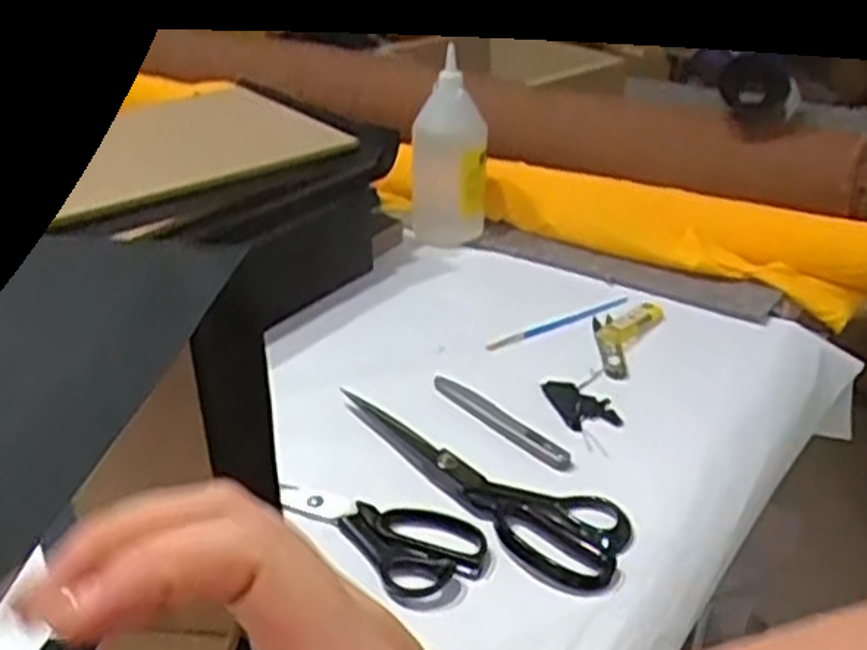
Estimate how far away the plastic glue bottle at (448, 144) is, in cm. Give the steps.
Edges: (448, 42), (448, 246)
True size parallel to the image plane ≈ 21.6 cm
Size in pixels = 246 - 42 = 204 px
Focal length ≈ 900 px
Distance = focal length · true size / size in pixels = 900 · 21.6 / 204 = 95.3 cm
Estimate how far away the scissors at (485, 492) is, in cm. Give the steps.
Edges: (349, 408), (631, 529)
True size parallel to the image plane ≈ 21.5 cm
Size in pixels = √((631 - 349)² + (529 - 408)²) = 307 px
Distance = focal length · true size / size in pixels = 900 · 21.5 / 307 = 63.0 cm
